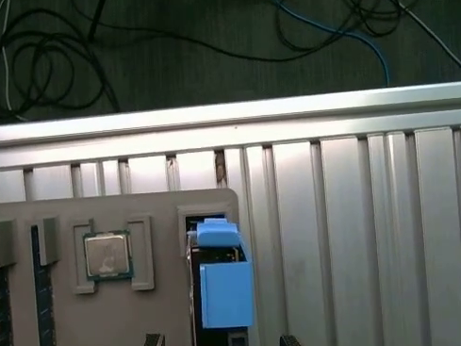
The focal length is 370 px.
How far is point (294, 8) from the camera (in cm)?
113.8
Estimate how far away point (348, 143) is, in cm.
30.9
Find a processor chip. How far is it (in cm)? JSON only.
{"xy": [107, 255], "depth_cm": 29.0}
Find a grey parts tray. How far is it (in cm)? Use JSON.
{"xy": [139, 309], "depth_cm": 30.2}
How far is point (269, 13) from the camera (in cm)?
113.8
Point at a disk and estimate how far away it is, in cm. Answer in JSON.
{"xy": [222, 290], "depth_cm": 14.9}
